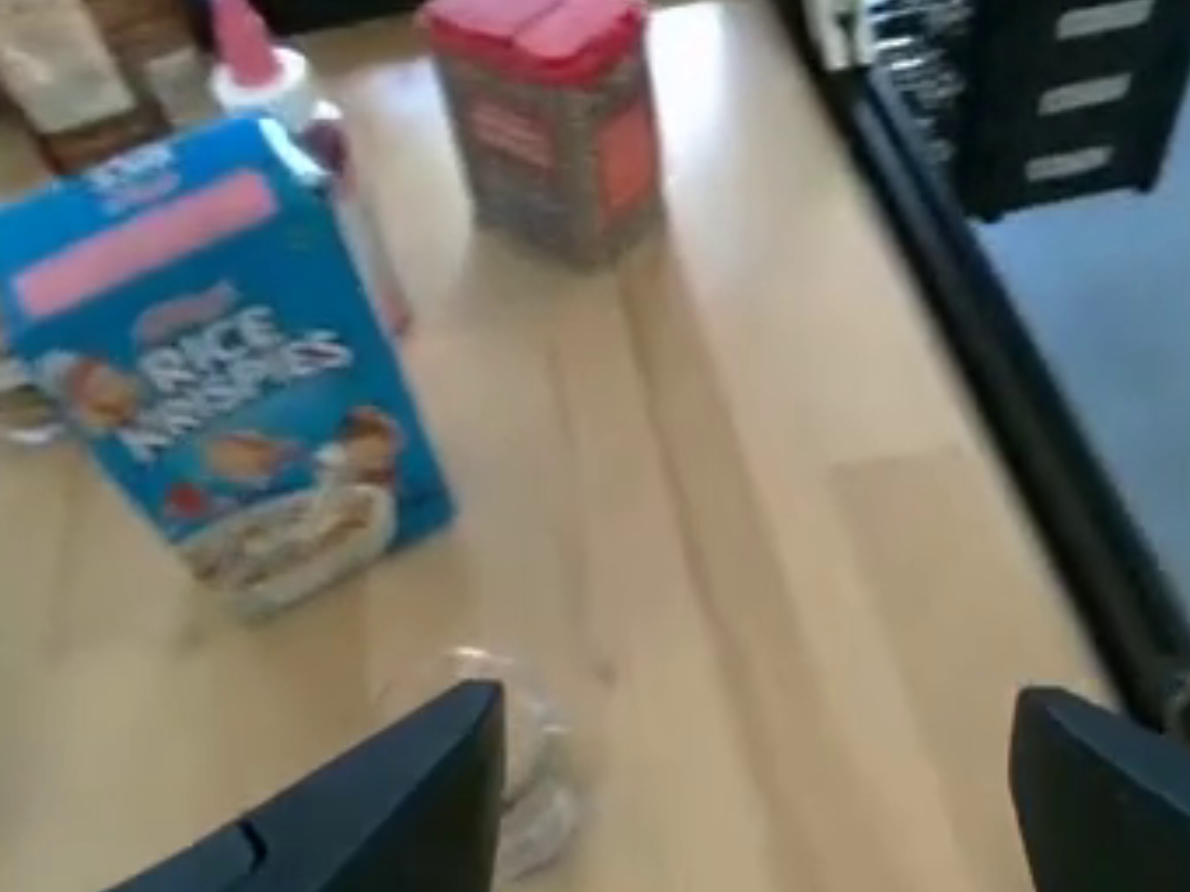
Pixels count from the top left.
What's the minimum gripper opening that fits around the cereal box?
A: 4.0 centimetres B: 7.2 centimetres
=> B
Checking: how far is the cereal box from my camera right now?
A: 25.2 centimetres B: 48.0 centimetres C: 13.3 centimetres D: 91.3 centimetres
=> A
